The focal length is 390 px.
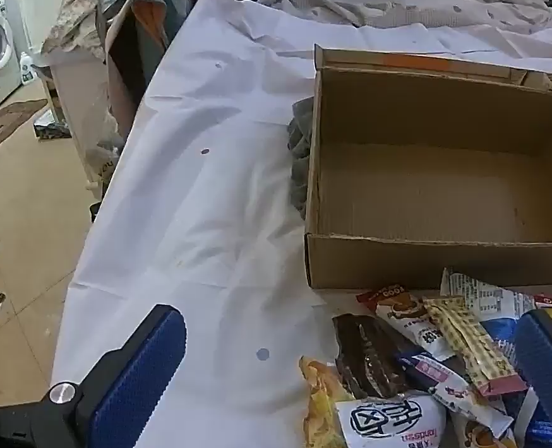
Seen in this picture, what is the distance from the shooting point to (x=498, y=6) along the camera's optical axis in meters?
0.912

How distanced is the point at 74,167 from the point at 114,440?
160.7 centimetres

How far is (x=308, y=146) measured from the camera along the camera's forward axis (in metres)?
0.458

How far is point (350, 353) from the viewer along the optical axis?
0.817 feet

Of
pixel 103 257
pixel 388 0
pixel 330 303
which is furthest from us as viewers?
pixel 388 0

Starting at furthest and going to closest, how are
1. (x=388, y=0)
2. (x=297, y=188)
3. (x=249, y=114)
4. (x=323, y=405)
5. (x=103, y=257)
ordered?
(x=388, y=0) → (x=249, y=114) → (x=297, y=188) → (x=103, y=257) → (x=323, y=405)

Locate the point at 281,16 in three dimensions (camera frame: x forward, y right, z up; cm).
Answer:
(77.4, -0.3, 45.5)

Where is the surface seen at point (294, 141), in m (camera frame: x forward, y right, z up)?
(0.487, 0.022, 0.105)

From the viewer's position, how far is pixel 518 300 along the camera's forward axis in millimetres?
246

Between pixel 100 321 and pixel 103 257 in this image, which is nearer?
pixel 100 321

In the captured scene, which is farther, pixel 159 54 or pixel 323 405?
pixel 159 54

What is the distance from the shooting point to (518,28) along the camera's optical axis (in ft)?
2.837

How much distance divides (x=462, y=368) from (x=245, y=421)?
6.04 inches

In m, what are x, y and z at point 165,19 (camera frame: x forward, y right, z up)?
(0.550, -0.191, 0.320)

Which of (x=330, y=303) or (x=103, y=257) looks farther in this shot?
(x=103, y=257)

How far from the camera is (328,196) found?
0.396 metres

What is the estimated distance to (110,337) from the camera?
31.5cm

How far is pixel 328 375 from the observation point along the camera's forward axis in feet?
0.780

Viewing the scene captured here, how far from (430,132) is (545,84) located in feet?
0.572

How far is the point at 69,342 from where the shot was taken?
315mm

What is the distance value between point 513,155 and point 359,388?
0.345 metres

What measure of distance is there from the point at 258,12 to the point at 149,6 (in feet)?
0.836

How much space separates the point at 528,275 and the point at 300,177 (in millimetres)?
262
